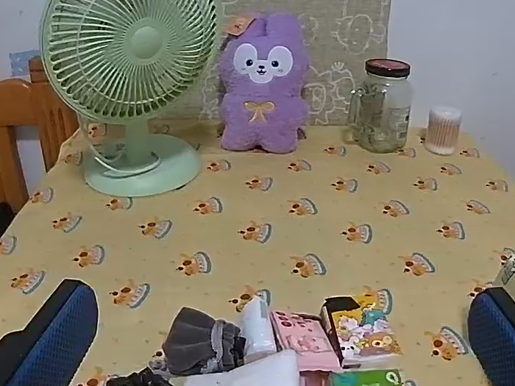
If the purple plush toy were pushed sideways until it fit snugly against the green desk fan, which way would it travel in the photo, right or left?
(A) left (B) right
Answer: (A)
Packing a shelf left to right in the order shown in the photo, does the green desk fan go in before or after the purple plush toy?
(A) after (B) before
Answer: (B)
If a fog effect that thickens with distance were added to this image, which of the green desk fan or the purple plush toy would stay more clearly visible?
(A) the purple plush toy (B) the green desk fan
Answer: (B)
